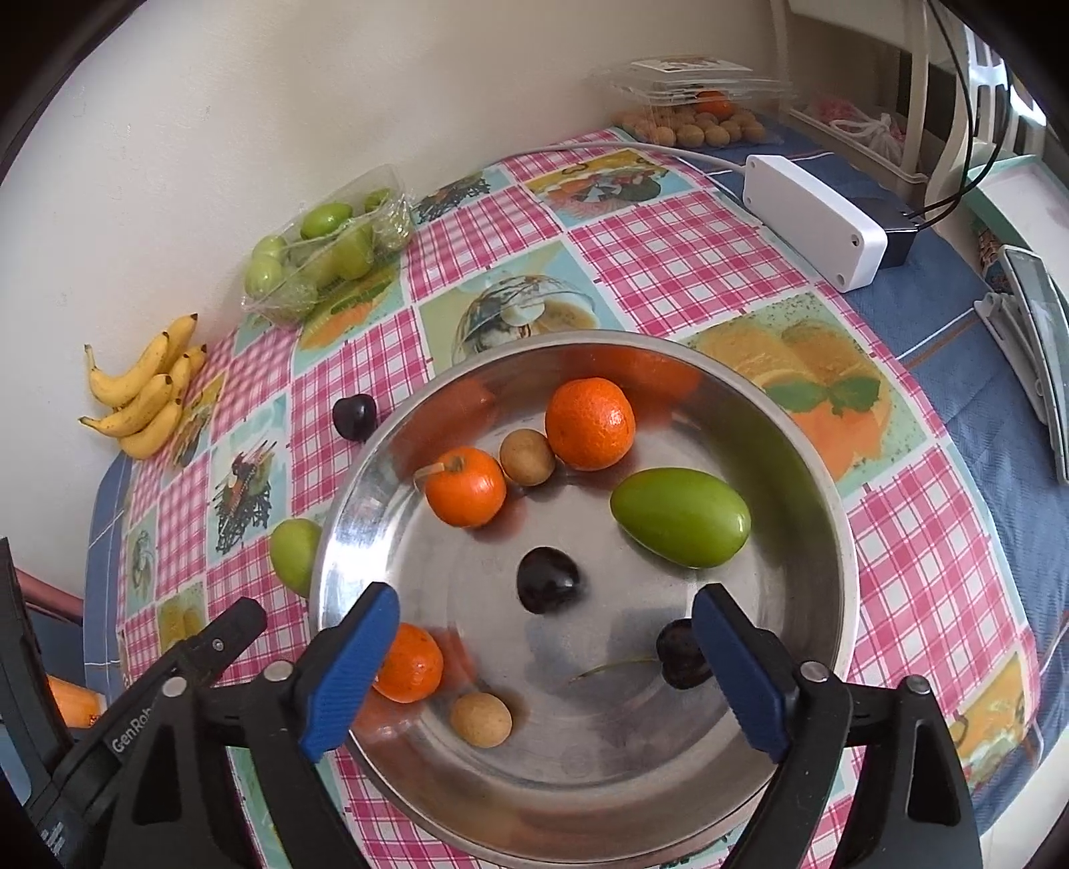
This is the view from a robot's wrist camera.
[INFO] depth of the metal bowl seen at [614, 767] (cm): 13.7
[INFO] width across the green fruit seen at [685, 514] (cm): 3.5
[INFO] object width the dark cherry seen at [547, 577] (cm): 2.6
[INFO] sensor-to-dark plum seen at [685, 668] distance (cm): 13.1
[INFO] the metal bowl seen at [614, 767] → the dark plum seen at [685, 668] length (cm): 5.7
